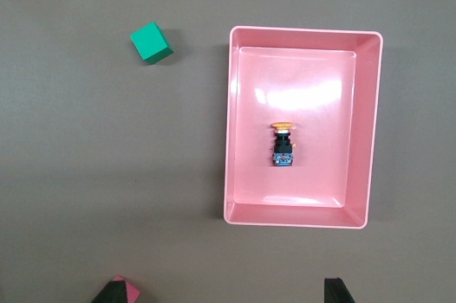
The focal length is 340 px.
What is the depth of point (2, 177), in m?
0.657
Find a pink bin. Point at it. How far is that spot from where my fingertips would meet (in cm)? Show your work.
Where the fingertips would meet: at (226, 284), depth ≈ 16.4 cm
Pink bin: at (312, 79), depth ≈ 62.1 cm
Forward = object depth - fingertip depth = 62.1 - 16.4 = 45.7 cm
Right of the fingertips ≈ 13.0 cm
Down from the fingertips ≈ -21.4 cm
Distance = sqrt(forward^2 + right^2 + down^2) = sqrt(45.7^2 + 13.0^2 + (-21.4)^2) = 52.1 cm
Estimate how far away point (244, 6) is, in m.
0.607
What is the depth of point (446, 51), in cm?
61.1
